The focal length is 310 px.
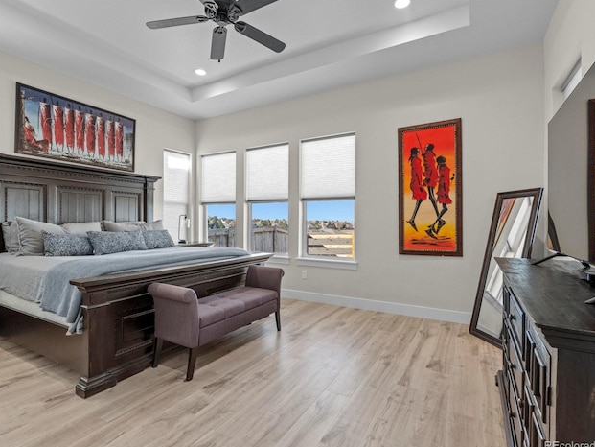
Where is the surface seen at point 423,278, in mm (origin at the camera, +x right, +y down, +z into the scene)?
(1540, 675, 3740)

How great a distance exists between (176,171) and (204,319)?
12.9 ft

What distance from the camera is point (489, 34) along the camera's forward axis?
301 cm

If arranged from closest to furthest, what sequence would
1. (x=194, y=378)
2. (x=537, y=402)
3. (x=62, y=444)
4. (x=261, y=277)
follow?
(x=537, y=402), (x=62, y=444), (x=194, y=378), (x=261, y=277)

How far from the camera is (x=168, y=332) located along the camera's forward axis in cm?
235

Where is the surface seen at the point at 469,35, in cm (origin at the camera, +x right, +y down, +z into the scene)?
(171, -187, 303)

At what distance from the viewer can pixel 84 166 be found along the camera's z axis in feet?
13.7

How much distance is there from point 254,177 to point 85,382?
12.0ft

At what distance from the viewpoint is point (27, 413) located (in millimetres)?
1860

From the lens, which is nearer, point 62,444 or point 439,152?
point 62,444

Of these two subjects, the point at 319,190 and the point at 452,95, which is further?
the point at 319,190

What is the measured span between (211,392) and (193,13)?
11.6 feet

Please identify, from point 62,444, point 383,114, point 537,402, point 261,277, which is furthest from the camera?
point 383,114

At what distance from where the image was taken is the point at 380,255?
13.2ft

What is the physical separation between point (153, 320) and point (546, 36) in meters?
4.52

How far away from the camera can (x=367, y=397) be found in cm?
204

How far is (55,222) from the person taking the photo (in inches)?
150

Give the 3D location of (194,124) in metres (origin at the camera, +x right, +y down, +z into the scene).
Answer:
(-1.95, -1.87, 5.78)

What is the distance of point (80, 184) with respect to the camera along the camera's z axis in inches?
160

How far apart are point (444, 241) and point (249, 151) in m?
3.32

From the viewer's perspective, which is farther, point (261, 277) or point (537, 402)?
point (261, 277)

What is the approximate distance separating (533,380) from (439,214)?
2.79m

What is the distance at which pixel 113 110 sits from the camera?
4.53 m
